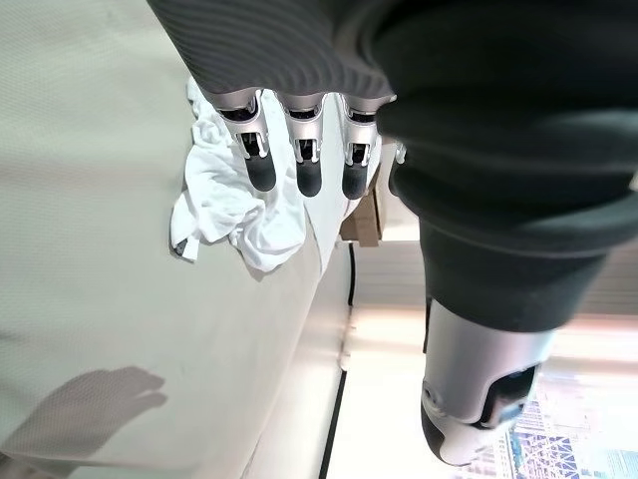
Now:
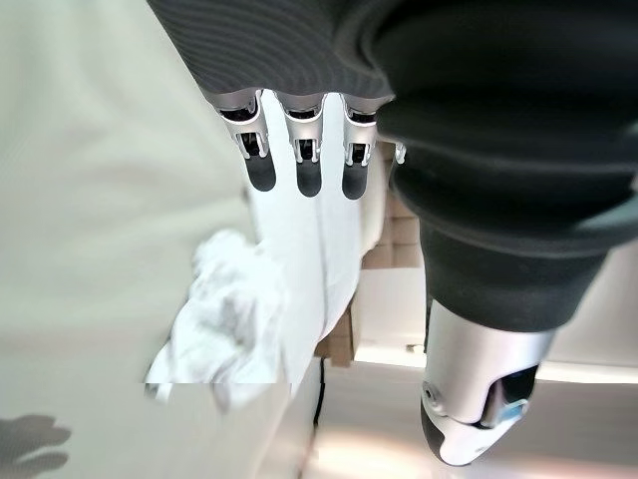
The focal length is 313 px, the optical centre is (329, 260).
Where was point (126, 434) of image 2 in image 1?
[161, 292]
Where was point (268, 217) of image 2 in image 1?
hidden
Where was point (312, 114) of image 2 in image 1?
on the gripper
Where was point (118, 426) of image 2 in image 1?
[150, 285]
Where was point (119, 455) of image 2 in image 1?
[160, 310]
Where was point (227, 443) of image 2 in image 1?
[265, 302]
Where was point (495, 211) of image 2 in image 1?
on the gripper
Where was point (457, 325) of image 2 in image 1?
on the gripper
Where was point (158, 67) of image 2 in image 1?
out of view
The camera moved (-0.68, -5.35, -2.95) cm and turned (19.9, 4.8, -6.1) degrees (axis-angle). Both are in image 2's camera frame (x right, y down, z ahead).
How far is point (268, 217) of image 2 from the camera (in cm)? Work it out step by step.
Same point in image 1: hidden, so can't triangulate
Depth ~ 59.0 cm
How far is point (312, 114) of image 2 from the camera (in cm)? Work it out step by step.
Same point in image 1: it moves with the camera, so can't triangulate
Depth ~ 13.7 cm
